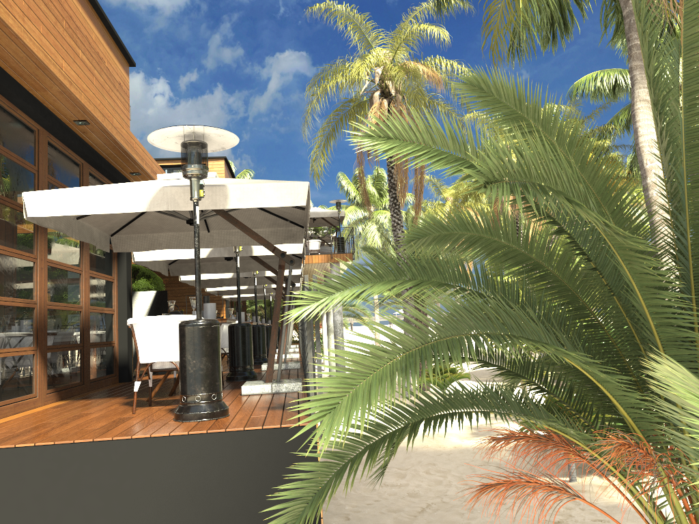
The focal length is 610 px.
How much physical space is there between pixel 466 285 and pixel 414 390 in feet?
5.41

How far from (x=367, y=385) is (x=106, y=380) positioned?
636 cm

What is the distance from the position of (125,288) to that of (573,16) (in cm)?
1355

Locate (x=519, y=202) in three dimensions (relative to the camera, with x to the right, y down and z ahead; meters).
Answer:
(0.63, -0.18, 2.26)

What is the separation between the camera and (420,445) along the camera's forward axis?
38.5ft

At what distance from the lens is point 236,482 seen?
3.86 meters

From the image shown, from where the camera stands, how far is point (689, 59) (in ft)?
9.72

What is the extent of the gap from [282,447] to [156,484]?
817 mm

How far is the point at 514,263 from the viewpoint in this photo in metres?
4.67

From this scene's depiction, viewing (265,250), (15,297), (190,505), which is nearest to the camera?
(190,505)

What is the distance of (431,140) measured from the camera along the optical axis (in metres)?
3.74

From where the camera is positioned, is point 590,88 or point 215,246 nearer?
point 215,246

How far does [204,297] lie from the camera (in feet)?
20.3

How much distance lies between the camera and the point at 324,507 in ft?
26.9

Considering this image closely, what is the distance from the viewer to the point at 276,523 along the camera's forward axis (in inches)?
128

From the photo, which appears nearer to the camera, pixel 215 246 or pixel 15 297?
pixel 15 297

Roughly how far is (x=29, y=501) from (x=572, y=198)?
3610 millimetres

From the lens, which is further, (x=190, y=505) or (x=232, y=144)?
(x=232, y=144)

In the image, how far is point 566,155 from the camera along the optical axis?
14.3 ft

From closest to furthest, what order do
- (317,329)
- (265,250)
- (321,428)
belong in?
(321,428) < (317,329) < (265,250)

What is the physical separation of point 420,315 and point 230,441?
1690 millimetres

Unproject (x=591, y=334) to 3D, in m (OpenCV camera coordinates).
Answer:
(1.68, 0.58, 4.20)

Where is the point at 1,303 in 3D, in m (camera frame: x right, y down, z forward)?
(-3.03, 0.46, 5.26)
